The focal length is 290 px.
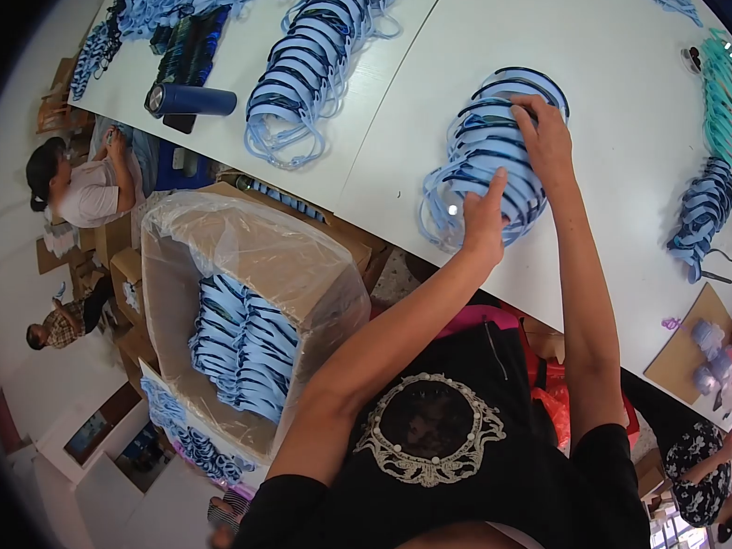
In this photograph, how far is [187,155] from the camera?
1.57 metres

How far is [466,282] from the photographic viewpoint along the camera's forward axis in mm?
335

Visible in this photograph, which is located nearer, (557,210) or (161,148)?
(557,210)

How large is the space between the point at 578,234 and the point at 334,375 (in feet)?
1.15

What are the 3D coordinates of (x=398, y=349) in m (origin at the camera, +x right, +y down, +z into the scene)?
(0.036, 0.085, 0.317)

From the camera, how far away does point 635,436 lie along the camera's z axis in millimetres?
862

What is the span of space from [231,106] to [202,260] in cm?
43.8

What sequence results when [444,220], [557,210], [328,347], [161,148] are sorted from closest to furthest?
1. [557,210]
2. [328,347]
3. [444,220]
4. [161,148]

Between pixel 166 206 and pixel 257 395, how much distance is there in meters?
0.49

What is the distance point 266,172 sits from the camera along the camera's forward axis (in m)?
0.60

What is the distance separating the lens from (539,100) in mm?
294

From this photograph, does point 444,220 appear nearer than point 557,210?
No

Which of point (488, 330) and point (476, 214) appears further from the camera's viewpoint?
point (488, 330)

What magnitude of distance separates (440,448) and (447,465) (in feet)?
0.10

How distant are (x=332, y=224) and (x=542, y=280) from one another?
18.18 inches

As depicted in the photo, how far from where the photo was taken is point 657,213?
0.39 meters

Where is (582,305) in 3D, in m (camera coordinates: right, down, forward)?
(0.268, 0.039, 0.284)

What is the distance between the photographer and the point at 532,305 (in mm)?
521

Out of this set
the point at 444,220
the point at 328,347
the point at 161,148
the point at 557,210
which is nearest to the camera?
the point at 557,210

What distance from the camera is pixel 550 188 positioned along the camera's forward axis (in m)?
0.31

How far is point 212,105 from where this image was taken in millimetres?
548

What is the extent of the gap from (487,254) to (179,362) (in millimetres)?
820

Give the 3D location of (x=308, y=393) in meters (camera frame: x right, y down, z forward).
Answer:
(-0.069, 0.136, 0.309)
